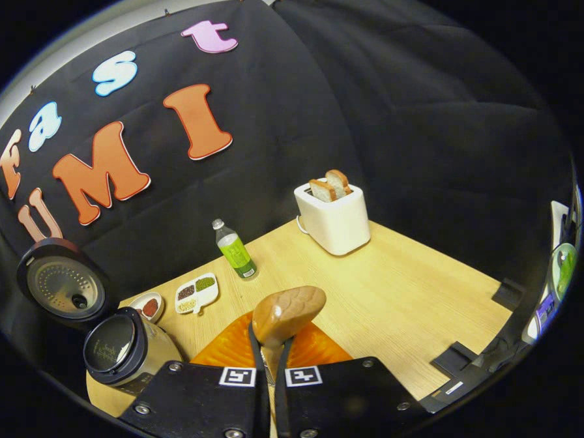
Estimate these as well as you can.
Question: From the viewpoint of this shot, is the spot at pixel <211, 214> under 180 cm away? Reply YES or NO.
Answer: YES

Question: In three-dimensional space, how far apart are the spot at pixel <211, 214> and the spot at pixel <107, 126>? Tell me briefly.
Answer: My estimate is 57.0 cm.

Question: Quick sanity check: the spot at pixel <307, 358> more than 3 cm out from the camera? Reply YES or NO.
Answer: YES

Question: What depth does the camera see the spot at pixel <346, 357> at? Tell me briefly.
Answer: It's roughly 7.9 cm from the lens.

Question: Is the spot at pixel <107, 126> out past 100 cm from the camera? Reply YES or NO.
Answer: NO

